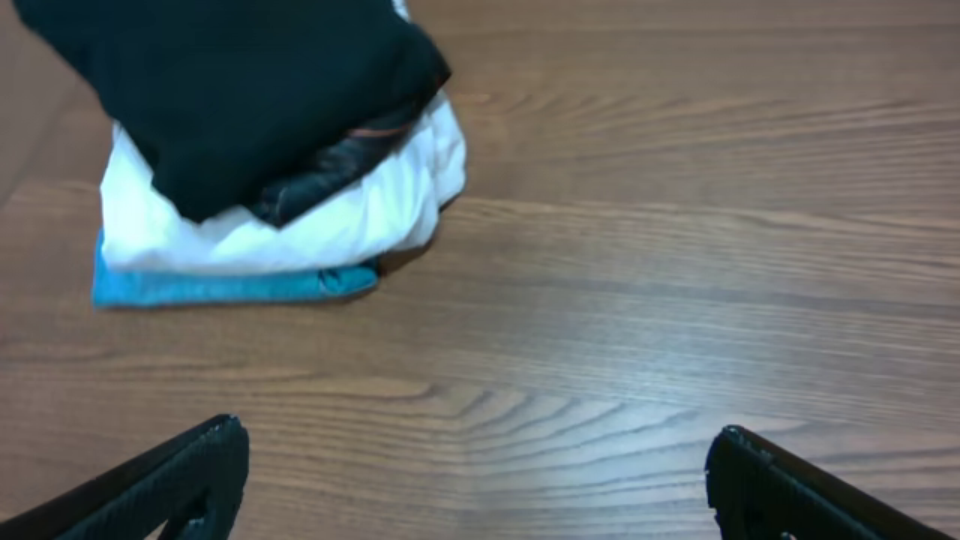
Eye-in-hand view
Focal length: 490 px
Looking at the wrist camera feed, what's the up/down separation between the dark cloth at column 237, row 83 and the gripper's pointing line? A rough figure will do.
Roughly 4 cm up.

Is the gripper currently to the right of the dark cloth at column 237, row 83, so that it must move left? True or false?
True.

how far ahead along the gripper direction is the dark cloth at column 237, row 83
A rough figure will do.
About 27 cm, forward only.

